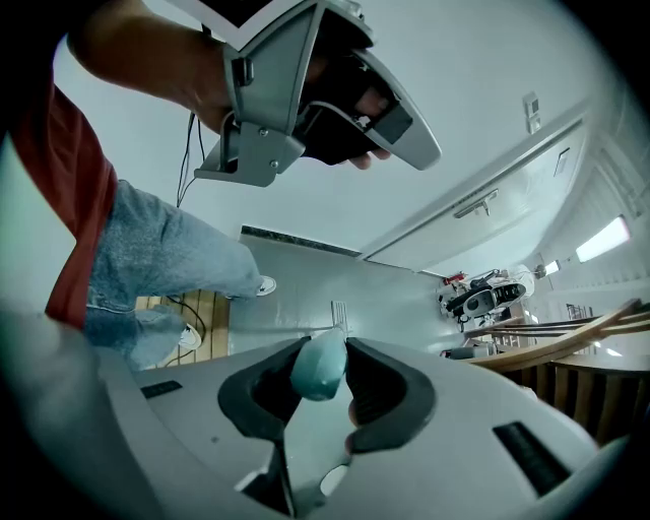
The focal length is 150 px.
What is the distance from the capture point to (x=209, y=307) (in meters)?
0.861

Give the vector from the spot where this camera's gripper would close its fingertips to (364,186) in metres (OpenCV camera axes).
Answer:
(0.233, -0.475, 0.750)

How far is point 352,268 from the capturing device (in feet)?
4.933

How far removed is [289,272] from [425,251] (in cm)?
153.7

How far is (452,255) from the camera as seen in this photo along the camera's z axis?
1825 millimetres

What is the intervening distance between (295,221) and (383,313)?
1207 millimetres

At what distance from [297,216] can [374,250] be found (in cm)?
82.9

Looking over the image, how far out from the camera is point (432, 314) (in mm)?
1885

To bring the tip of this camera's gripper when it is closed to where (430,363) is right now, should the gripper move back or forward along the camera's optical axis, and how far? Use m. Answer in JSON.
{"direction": "back", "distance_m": 0.047}

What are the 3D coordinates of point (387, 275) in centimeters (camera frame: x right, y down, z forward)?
(72.0, 22.2, 172.7)

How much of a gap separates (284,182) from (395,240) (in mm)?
1102

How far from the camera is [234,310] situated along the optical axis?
841 millimetres

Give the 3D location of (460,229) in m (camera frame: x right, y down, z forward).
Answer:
(1.434, -0.298, 1.320)

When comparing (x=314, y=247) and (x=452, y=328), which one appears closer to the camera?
(x=314, y=247)

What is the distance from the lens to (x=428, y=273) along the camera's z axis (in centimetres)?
231.5

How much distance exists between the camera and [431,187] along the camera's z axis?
873 millimetres

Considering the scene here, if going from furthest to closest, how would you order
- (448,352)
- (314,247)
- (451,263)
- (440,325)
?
(451,263)
(440,325)
(448,352)
(314,247)

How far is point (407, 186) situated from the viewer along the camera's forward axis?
0.867 metres

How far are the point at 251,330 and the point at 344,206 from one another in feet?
3.257

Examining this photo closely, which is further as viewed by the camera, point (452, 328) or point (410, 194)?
point (452, 328)

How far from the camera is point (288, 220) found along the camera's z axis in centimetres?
104.7

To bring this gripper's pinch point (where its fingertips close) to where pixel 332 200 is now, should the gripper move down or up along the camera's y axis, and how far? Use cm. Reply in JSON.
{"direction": "up", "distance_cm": 40.7}

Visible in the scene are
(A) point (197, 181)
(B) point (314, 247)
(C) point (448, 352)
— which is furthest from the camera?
(C) point (448, 352)

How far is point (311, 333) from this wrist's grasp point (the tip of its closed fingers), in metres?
1.039

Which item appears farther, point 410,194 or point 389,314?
point 389,314

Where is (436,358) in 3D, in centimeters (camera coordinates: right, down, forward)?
(5.8, 5.4, 6.2)

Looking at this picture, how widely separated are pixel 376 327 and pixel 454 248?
1477 millimetres
